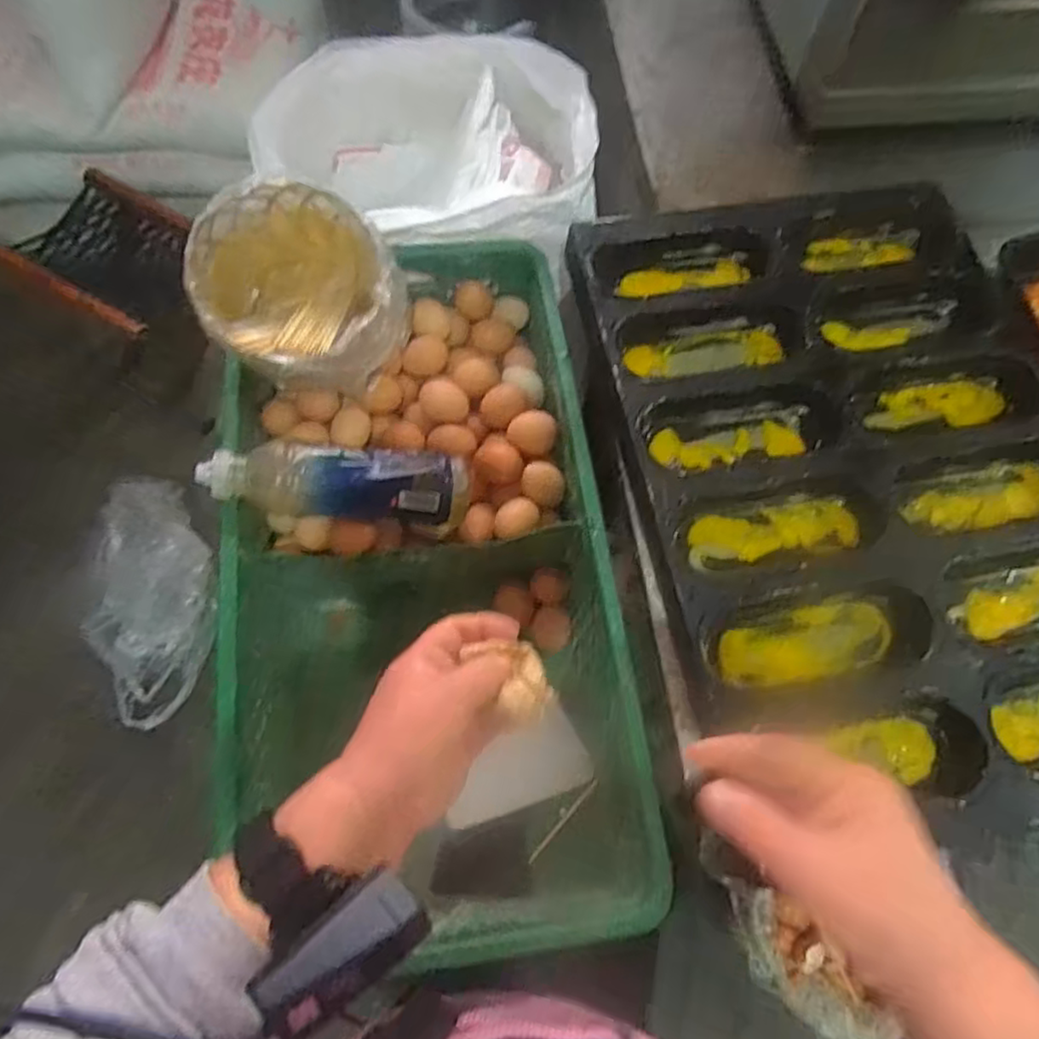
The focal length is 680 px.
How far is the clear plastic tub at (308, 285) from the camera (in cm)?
64.7
